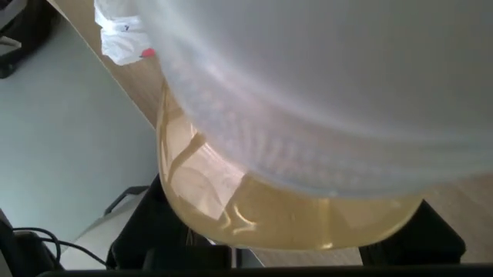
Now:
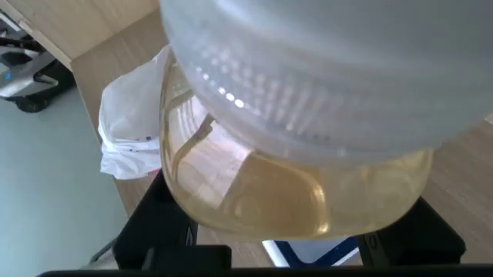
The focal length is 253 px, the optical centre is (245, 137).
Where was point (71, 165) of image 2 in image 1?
[55, 123]
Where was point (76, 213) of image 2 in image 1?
[71, 164]
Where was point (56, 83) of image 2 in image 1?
[19, 45]
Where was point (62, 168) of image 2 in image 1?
[47, 126]
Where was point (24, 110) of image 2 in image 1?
out of view
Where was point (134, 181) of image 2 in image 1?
[131, 71]
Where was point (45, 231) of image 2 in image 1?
[45, 183]
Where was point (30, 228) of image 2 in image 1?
[29, 183]
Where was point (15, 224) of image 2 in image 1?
[13, 181]
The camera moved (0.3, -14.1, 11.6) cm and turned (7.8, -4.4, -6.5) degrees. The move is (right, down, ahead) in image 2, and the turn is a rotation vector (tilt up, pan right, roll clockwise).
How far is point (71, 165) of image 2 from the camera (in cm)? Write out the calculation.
Match in image 1: (55, 123)
Lens distortion: small
Without the rotation = (55, 123) rotated by (-7.8, 4.4, 6.5) degrees = (85, 138)
Disparity in y = 138 − 165 = -27 px
Pixels from centre = 138 − 137 = 1 px
Depth = (focal length × move down − pixels from centre × move ahead) / disparity = (253 × (-14.1) − 1 × 11.6) / (-27) = (-3567.3 − 11.6) / (-27) = -3578.9 / (-27) = 132.6 cm
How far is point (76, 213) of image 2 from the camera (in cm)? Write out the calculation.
Match in image 1: (71, 164)
Lens distortion: small
Without the rotation = (71, 164) rotated by (-7.8, 4.4, 6.5) degrees = (92, 179)
Disparity in y = 179 − 213 = -34 px
Pixels from centre = 179 − 137 = 42 px
Depth = (focal length × move down − pixels from centre × move ahead) / disparity = (253 × (-14.1) − 42 × 11.6) / (-34) = (-3567.3 − 487.2) / (-34) = -4054.5 / (-34) = 119.2 cm
